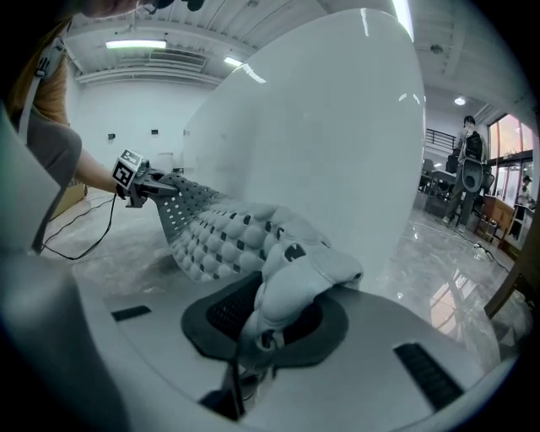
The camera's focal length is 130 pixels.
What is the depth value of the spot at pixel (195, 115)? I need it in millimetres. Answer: 573 mm
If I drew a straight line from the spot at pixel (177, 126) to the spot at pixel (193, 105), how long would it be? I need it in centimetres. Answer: 64.3 cm
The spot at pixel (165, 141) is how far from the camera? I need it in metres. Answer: 2.316 m
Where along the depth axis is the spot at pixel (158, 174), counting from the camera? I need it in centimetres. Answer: 32.7 cm
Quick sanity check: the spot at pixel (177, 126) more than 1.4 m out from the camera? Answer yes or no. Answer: yes
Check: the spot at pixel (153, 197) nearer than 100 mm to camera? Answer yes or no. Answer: no
